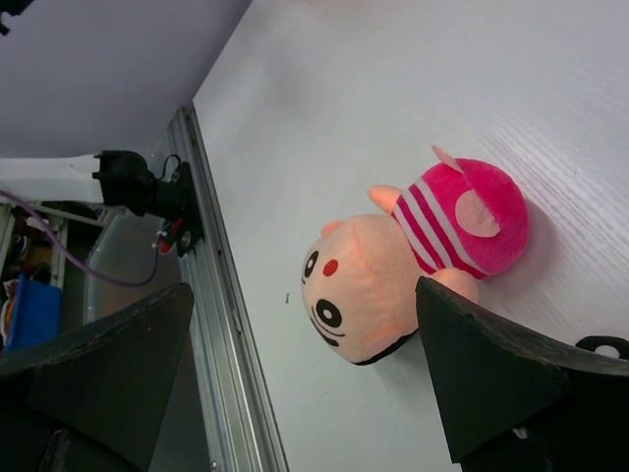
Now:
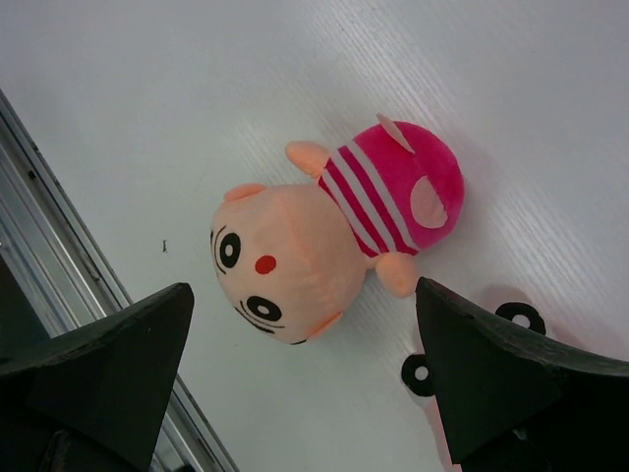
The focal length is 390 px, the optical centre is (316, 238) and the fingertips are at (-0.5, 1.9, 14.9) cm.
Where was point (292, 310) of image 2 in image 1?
[350, 314]
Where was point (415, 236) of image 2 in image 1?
[468, 249]
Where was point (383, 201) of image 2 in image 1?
[437, 217]
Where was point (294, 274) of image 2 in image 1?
[351, 275]
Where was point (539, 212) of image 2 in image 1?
out of view
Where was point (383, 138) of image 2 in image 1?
[441, 168]
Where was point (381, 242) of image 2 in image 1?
[437, 257]
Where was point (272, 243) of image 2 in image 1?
[337, 249]
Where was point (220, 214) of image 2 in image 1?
[313, 244]
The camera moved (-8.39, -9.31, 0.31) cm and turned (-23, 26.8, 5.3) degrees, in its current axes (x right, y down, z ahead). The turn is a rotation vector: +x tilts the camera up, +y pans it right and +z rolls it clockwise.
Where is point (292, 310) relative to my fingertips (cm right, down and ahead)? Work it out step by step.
Match in image 1: (350, 314)
Lens distortion: small
With the camera's turn undone = (350, 314) rotated by (23, -26.8, -5.3) degrees = (157, 158)
Shift in y = 158 - 310 = -152 px
Pixels from centre = 158 - 238 = -80 px
Depth = (focal length · move down - pixels from centre · move ahead) / shift = (390 · (-9.31) - (-80) · 0.31) / (-152) = (-3630.9 - (-24.8)) / (-152) = -3606.1 / (-152) = 23.7 cm
Right of the camera = (x - centre x) · depth / focal length = (292 - 316) · 23.7 / 390 = -1.5 cm
Down from the camera = (y - centre y) · depth / focal length = (310 - 238) · 23.7 / 390 = 4.4 cm
Offset = (right, down, depth) - fingertips = (-1.5, 4.4, 23.7) - (-0.5, 1.9, 14.9) = (-1.0, 2.5, 8.8) cm
Is that point where the fingertips would close? no
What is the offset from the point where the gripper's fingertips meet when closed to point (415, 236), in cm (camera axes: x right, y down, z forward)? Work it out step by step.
Match in image 1: (468, 249)
Lens distortion: small
With the camera's turn undone = (468, 249) rotated by (23, -26.8, -5.3) degrees = (273, 81)
Shift in y = 81 - 236 = -155 px
Pixels from centre = 81 - 238 = -157 px
Depth = (focal length · move down - pixels from centre · move ahead) / shift = (390 · (-9.31) - (-157) · 0.31) / (-155) = (-3630.9 - (-48.67)) / (-155) = -3582.23 / (-155) = 23.1 cm
Right of the camera = (x - centre x) · depth / focal length = (415 - 316) · 23.1 / 390 = 5.9 cm
Down from the camera = (y - centre y) · depth / focal length = (236 - 238) · 23.1 / 390 = -0.1 cm
Offset = (right, down, depth) - fingertips = (5.9, -0.1, 23.1) - (-0.5, 1.9, 14.9) = (6.4, -2.0, 8.2) cm
Is that point where the fingertips would close? no
